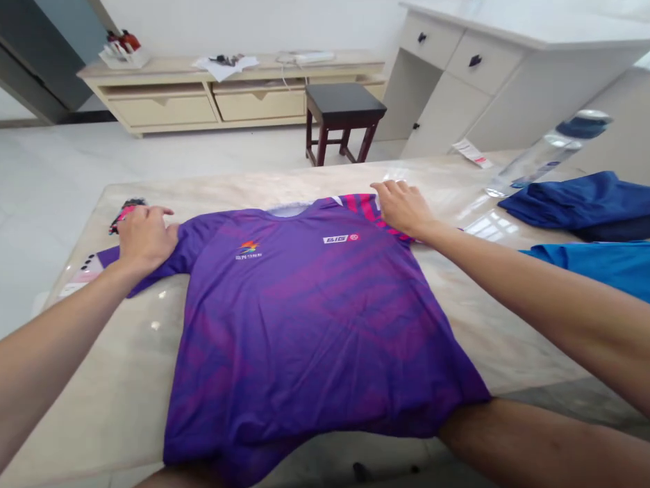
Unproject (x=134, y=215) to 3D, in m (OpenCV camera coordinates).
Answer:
(-0.335, -0.066, 0.348)

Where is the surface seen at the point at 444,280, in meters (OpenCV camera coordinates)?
(0.230, 0.094, 0.446)

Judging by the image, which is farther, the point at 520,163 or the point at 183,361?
the point at 520,163

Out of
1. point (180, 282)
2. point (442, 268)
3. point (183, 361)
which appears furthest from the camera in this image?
point (442, 268)

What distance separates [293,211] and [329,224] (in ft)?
0.308

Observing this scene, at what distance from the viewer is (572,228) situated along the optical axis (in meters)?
0.504

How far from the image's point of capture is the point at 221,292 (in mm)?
378

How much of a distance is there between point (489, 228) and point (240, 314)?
64.4cm

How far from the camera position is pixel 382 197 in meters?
0.437

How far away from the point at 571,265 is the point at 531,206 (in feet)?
0.776

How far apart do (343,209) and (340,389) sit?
433 millimetres

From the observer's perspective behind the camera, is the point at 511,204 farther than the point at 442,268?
Yes

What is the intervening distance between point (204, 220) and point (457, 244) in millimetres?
483

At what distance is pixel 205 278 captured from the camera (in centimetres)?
38.8

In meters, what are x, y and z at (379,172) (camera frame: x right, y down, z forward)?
(0.160, -0.282, 0.664)

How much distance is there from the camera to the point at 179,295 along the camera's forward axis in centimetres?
36.4

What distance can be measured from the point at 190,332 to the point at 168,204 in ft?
1.357

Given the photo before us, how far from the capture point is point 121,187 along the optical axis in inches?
21.84

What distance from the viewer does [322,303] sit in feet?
1.264

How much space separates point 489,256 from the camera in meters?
0.289

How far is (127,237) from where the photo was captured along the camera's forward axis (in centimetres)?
32.5

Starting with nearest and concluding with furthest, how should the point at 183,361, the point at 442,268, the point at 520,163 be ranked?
1. the point at 183,361
2. the point at 442,268
3. the point at 520,163

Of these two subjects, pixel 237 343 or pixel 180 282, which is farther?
pixel 180 282
